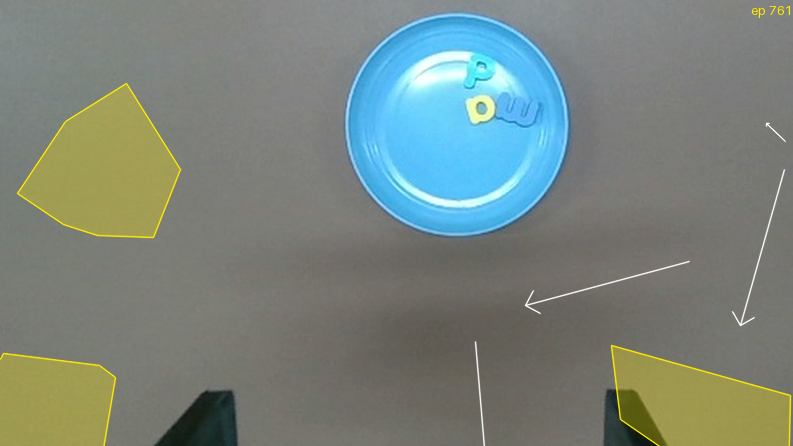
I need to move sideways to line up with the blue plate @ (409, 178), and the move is four centimetres to the left.
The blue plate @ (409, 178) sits fifty-eight centimetres from the camera.
